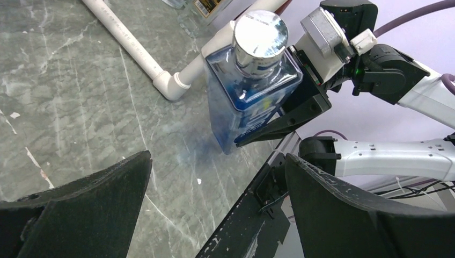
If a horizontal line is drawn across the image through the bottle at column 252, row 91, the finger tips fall below it.
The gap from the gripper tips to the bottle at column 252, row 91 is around 5.3 cm.
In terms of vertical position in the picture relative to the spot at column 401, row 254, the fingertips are further up.
